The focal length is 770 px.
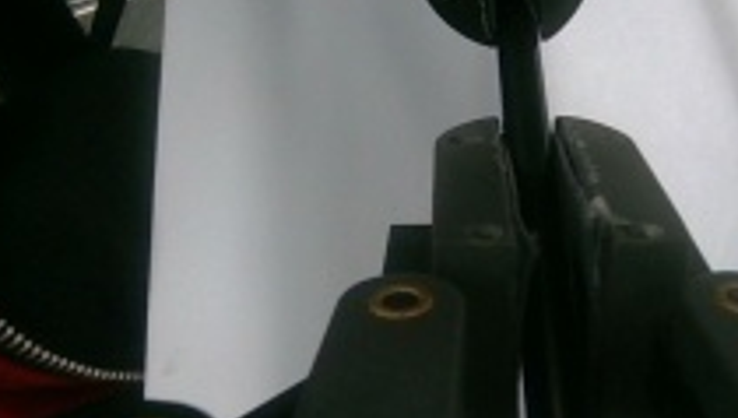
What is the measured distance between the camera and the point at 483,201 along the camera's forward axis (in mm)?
83

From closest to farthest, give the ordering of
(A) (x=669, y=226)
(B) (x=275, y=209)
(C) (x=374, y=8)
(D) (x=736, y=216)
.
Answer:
(A) (x=669, y=226) → (D) (x=736, y=216) → (B) (x=275, y=209) → (C) (x=374, y=8)

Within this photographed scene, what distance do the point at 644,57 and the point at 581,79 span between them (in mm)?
16

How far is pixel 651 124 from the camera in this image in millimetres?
174

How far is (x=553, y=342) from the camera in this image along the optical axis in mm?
90

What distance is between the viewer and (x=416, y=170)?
0.19m

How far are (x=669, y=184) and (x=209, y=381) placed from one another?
117mm

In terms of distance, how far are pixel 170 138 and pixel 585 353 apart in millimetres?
172

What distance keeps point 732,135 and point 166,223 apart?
14.7cm

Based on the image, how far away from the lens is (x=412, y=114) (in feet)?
0.66

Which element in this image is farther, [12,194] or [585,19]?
[12,194]

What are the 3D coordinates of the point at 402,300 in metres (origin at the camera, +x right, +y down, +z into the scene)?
(0.003, 0.009, 0.074)

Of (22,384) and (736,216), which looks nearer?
(736,216)

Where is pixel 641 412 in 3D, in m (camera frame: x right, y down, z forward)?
(0.029, 0.022, 0.079)

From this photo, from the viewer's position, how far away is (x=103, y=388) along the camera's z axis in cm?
19.8

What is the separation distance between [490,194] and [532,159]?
0.054ft

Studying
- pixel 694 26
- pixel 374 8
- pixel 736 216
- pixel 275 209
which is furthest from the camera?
pixel 374 8

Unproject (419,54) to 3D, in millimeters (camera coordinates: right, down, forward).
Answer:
(15, -42, 209)

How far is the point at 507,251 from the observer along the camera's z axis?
2.95 inches

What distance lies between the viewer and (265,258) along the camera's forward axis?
0.650ft

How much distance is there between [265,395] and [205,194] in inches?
2.42

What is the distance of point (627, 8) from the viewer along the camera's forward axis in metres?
0.19
